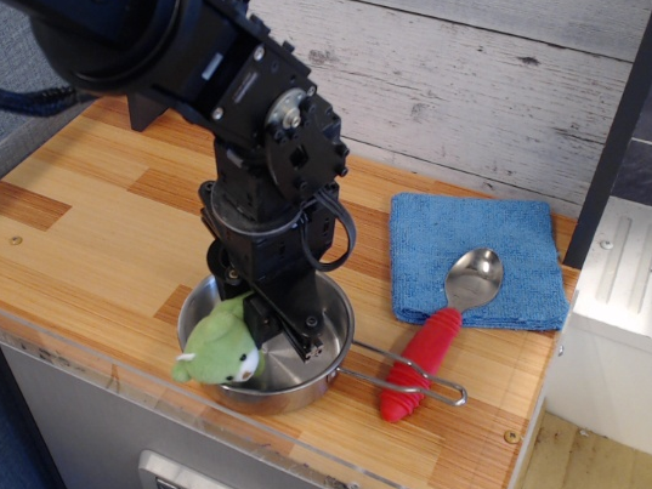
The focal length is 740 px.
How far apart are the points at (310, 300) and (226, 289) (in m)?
0.069
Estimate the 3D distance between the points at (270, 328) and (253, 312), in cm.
1.4
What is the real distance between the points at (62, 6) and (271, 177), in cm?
13.1
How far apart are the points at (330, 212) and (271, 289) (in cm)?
4.5
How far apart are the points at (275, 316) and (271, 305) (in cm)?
0.6
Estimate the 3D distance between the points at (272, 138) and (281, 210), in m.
0.063
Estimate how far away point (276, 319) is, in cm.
35.8
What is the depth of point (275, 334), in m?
0.396
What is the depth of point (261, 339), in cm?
37.2
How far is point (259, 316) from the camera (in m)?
0.351
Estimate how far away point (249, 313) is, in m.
0.361
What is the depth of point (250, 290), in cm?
40.9
